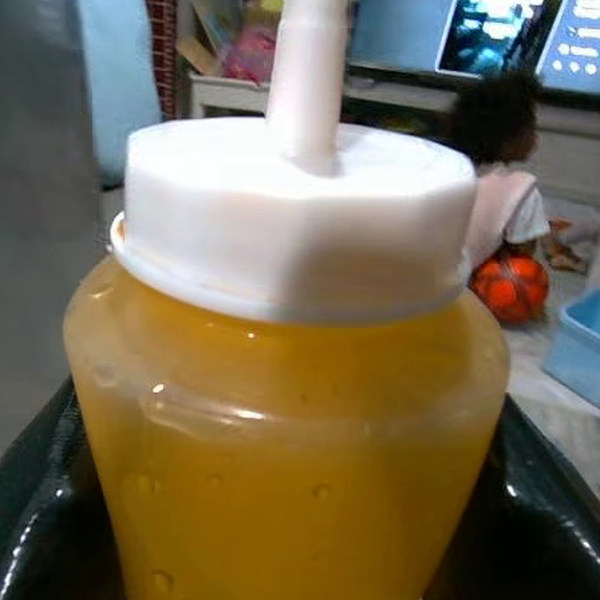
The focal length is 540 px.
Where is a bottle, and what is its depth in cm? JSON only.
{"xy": [243, 236], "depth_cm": 5.3}
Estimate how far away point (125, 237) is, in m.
0.062
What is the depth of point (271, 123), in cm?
6.3
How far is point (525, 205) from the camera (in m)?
1.305
